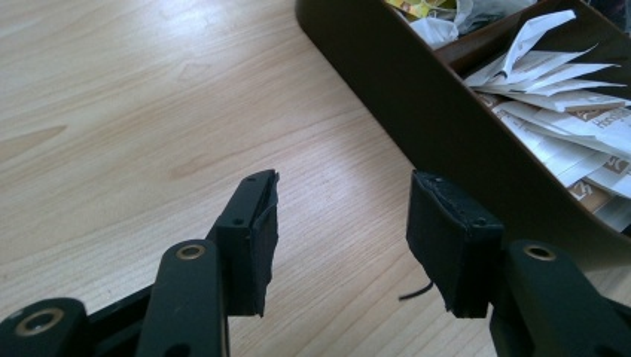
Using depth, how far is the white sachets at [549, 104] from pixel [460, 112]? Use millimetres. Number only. 63
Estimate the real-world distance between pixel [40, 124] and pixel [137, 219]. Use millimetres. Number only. 77
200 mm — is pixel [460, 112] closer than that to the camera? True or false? True
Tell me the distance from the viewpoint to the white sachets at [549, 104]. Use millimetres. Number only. 164
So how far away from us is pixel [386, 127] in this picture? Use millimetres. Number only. 191
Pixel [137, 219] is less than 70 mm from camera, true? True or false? False
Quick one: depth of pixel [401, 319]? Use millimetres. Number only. 152
